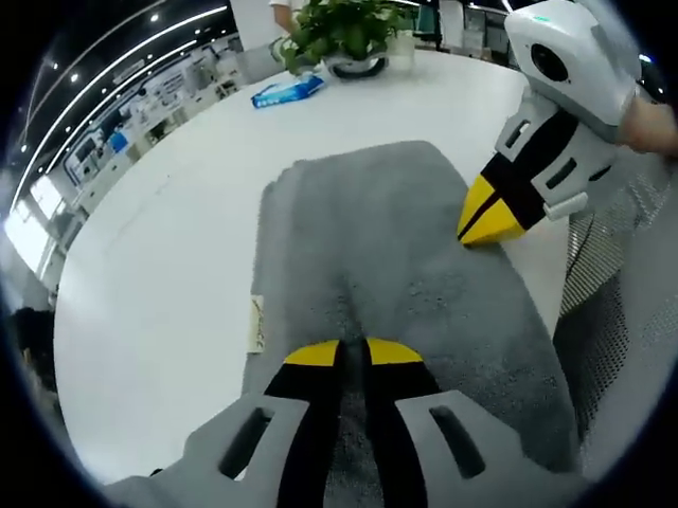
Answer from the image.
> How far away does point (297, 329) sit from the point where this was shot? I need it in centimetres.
Approximately 13 centimetres.
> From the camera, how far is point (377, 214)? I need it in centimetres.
Approximately 18 centimetres.
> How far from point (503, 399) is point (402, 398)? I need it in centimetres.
Approximately 8 centimetres.
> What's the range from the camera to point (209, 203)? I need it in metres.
Approximately 0.24 metres.
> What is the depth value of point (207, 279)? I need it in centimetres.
Approximately 17 centimetres.
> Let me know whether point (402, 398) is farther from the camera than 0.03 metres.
Yep.
